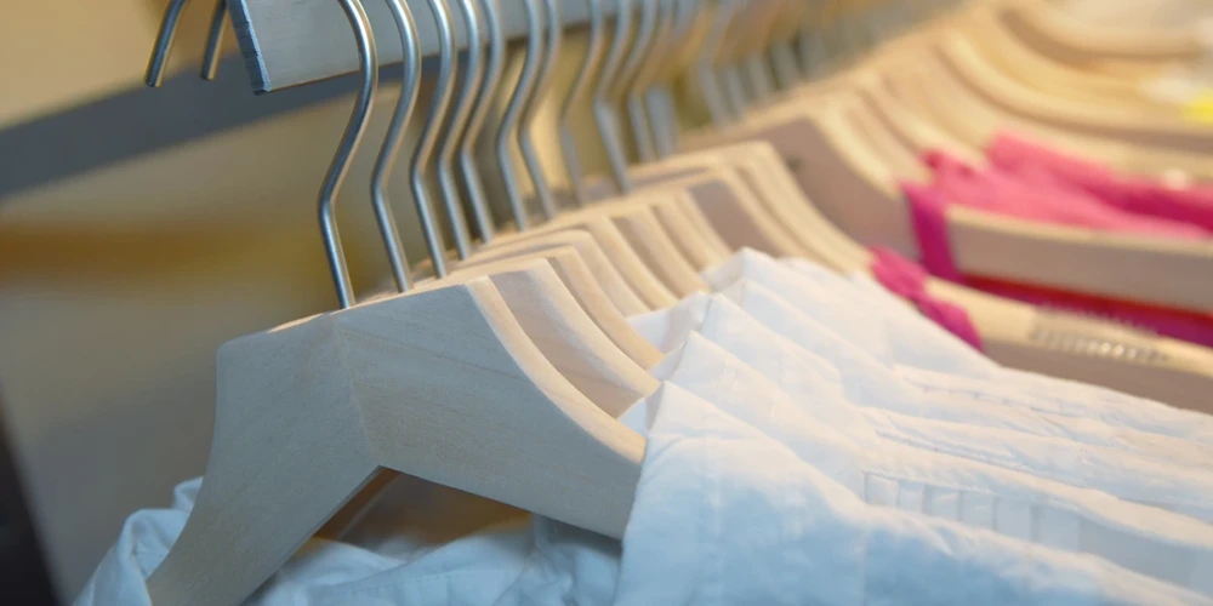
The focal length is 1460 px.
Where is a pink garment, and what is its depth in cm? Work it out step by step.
Location: (917, 293)
Opposite edges: (872, 252), (980, 344)
Apparent size = √((980 − 872)² + (344 − 252)²) = 142 px
Real size ≈ 5.0 cm
Distance = focal length × real size ÷ apparent size = 1460 × 5.0 ÷ 142 = 51.4 cm
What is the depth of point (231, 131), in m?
0.51
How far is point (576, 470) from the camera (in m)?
0.36
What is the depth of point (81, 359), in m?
0.47
